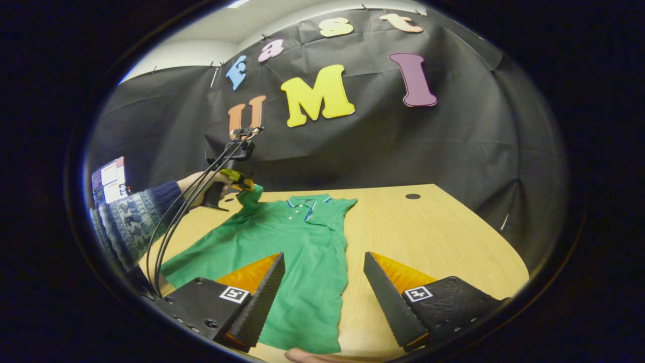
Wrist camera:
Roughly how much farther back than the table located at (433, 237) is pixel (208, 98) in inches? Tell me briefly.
by 22.8in

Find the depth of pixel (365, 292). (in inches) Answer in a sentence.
It's about 6.9in away.

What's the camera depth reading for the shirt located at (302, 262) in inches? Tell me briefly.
Approximately 10.2in.

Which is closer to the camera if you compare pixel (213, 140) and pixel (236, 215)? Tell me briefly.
Pixel (236, 215).

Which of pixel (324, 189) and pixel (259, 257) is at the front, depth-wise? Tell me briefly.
Going with pixel (259, 257).

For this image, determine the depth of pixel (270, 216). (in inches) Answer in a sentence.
I'd estimate 18.8in.

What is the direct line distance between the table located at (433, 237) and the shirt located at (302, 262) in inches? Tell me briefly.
Roughly 10.5in in a straight line.

